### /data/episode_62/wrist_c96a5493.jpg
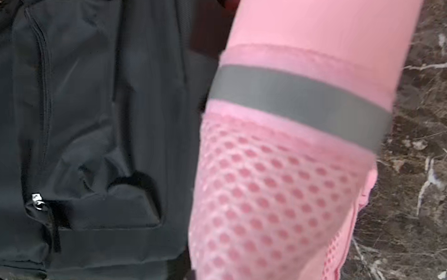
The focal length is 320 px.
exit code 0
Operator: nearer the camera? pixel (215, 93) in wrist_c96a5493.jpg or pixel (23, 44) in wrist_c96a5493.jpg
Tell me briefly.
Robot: Should be pixel (215, 93) in wrist_c96a5493.jpg.
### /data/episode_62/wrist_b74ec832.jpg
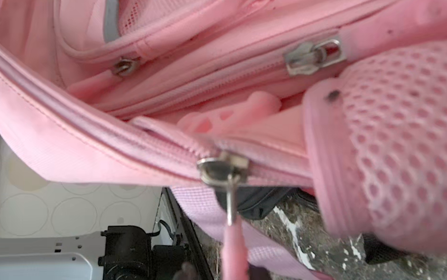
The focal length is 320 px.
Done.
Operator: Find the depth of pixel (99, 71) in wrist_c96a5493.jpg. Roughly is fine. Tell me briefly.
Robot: Estimated at 35 cm.
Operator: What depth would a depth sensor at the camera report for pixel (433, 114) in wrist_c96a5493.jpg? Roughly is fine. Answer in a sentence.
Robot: It's 42 cm away.
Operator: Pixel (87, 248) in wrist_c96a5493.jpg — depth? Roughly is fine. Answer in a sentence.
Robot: That's 36 cm.
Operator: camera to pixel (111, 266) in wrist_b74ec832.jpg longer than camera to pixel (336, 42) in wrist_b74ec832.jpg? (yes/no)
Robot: yes
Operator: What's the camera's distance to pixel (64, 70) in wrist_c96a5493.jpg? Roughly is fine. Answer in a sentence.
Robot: The camera is 37 cm from pixel (64, 70) in wrist_c96a5493.jpg.
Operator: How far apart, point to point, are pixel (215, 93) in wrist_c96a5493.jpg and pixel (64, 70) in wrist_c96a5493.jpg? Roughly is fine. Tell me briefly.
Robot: Looks like 34 cm.
